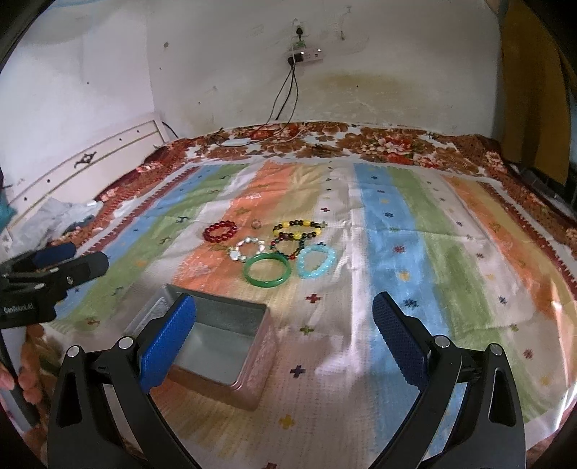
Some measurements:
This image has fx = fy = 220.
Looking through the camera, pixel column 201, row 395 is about 18 centimeters away.
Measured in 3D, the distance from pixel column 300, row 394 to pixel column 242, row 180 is 61 centimeters.
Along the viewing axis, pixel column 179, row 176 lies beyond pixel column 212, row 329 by 54 centimeters.
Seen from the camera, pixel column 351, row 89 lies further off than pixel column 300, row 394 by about 71 centimeters.
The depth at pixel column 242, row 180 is 66 centimeters.
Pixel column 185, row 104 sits 107 centimeters from the camera.
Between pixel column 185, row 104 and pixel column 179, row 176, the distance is 65 centimeters.
